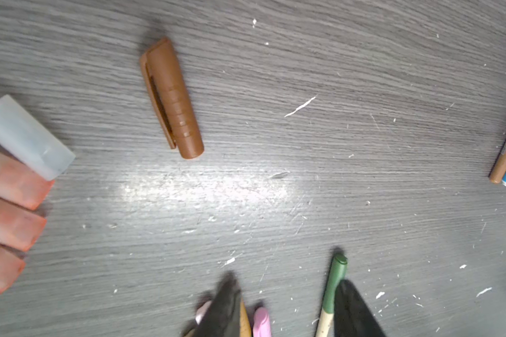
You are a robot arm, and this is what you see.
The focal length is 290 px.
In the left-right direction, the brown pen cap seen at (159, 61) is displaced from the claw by 56 millimeters to the left.
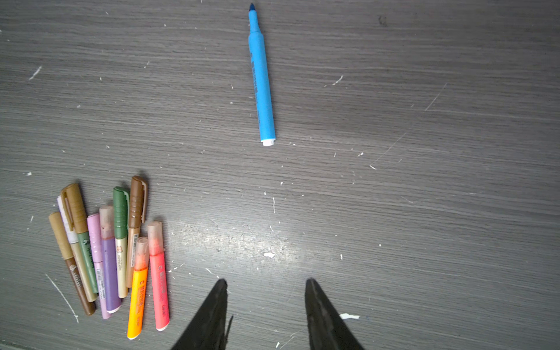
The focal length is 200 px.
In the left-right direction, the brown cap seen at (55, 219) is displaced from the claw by 278 millimeters to the left.
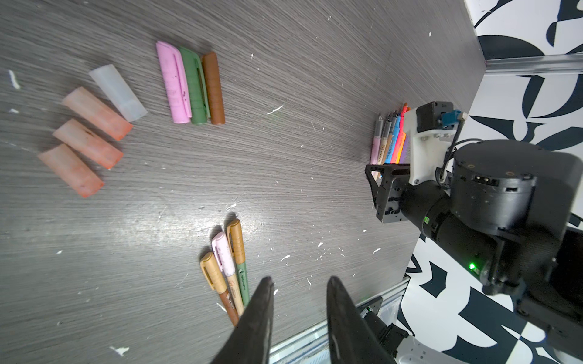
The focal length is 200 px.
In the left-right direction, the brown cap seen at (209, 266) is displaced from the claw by 101 millimeters to the left.
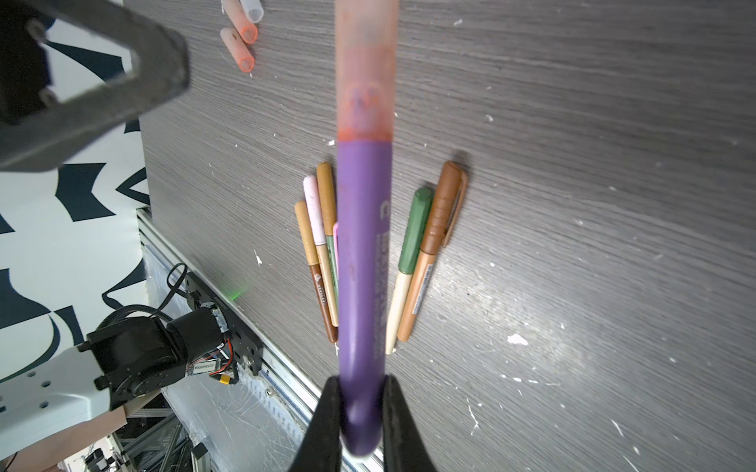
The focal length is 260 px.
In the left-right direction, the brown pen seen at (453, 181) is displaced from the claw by 52 millimeters to the right.
